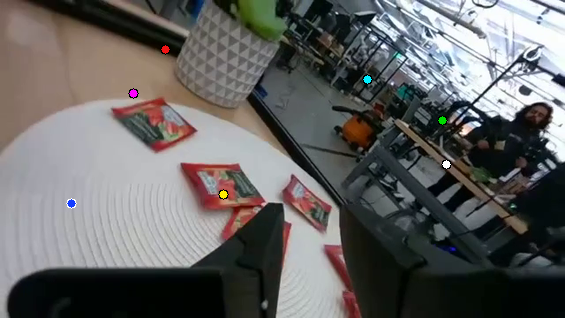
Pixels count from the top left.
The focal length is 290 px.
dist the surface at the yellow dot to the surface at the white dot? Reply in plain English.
Straight-line distance, the surface at the yellow dot to the surface at the white dot: 7.7 ft.

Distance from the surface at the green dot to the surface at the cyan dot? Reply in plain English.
Taking depth into account, the surface at the cyan dot and the surface at the green dot are 6.6 ft apart.

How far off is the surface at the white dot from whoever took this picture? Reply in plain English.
Relative to the camera, the surface at the white dot sits at a depth of 7.3 ft.

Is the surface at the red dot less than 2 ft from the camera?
yes

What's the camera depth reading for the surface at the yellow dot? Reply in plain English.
Measured from the camera, the surface at the yellow dot is 0.9 ft away.

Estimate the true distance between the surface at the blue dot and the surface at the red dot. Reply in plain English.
The surface at the red dot lies at a distance from the surface at the blue dot of about 1.2 ft.

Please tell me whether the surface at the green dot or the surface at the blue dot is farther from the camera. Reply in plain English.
Between the surface at the blue dot and the surface at the green dot, the one that lies farther from the camera is the surface at the green dot.

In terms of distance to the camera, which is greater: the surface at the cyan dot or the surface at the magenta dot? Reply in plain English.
From the camera's viewpoint, the farther of the surface at the cyan dot and the surface at the magenta dot is the surface at the cyan dot.

